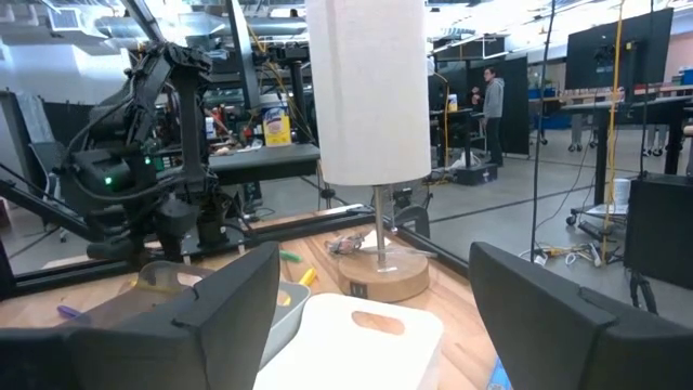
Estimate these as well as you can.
1. At what distance from the camera does the spot at column 560, row 360 appear? [inches]
Around 2.7 inches.
2. Does the spot at column 304, row 217 appear closer to the camera than the spot at column 489, row 358 in this picture? Yes or no?
No.
3. Need the farther of the spot at column 51, row 221 and the spot at column 247, row 257 from the camera.
The spot at column 51, row 221.
4. Please verify whether the lens is less than 9 inches from the spot at column 171, row 291. Yes or no?
No.
